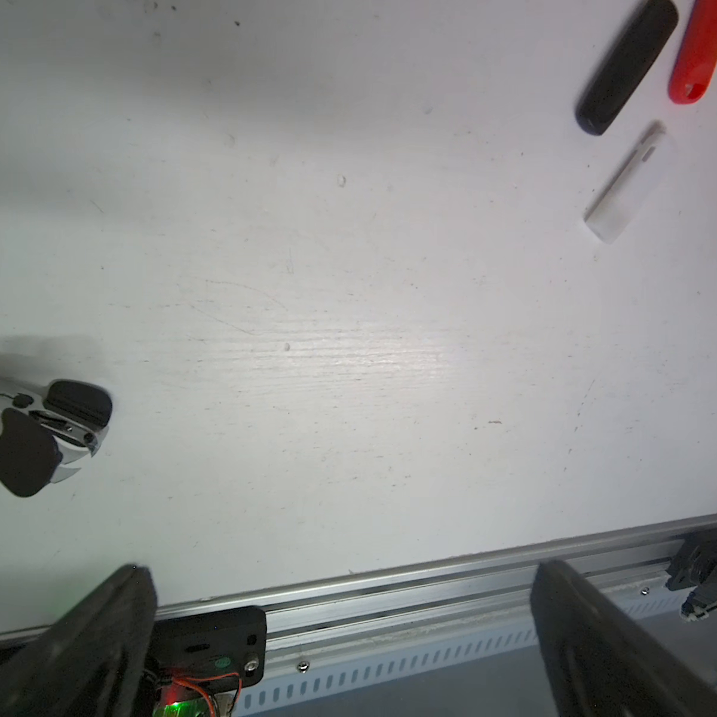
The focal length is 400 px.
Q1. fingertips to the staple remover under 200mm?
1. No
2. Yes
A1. 2

